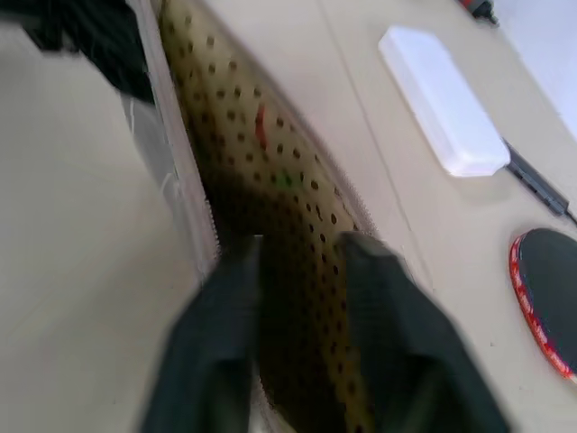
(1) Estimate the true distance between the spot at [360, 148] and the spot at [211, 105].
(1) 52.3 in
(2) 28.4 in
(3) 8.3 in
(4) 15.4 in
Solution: (3)
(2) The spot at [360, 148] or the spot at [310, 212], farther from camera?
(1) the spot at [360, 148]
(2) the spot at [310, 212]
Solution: (1)
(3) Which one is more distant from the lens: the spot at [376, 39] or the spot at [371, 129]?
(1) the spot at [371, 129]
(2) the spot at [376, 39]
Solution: (2)
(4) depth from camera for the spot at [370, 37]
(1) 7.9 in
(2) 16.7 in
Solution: (2)
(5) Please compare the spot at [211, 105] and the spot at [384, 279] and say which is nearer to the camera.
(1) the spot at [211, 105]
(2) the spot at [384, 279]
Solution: (2)
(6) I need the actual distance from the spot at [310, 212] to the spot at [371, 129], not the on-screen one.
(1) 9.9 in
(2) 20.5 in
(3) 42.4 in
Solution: (1)
